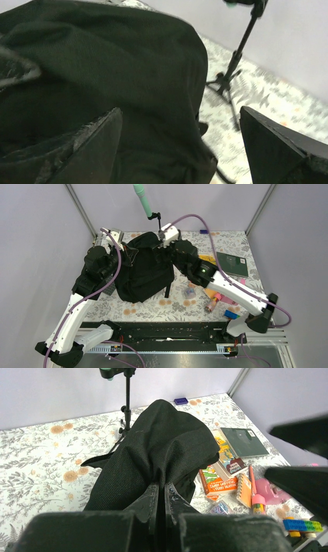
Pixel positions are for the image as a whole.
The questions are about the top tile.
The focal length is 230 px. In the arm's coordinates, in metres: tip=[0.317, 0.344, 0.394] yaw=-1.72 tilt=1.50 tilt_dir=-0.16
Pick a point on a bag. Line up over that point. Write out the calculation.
Bag: at (103, 60)
Going straight down, the gripper lands at: (167, 178)
Gap right in the picture ~ -0.053 m
Gap up in the picture ~ 0.031 m
Picture right, in the arm's axes = (cos(yaw), sin(yaw)) = (cos(-1.72), sin(-1.72)) = (-0.149, -0.989)
Picture up, in the arm's axes = (-sin(yaw), cos(yaw)) = (0.989, -0.149)
Move = gap right * picture right + gap up * picture up = -0.053 * (-0.149, -0.989) + 0.031 * (0.989, -0.149) = (0.039, 0.048) m
Target = tip + move = (0.317, 0.344) + (0.039, 0.048) = (0.356, 0.392) m
Distance to move = sqrt(0.039**2 + 0.048**2) = 0.062 m
Lined up before moving (within 0.02 m)? 0.062 >= 0.02, so no
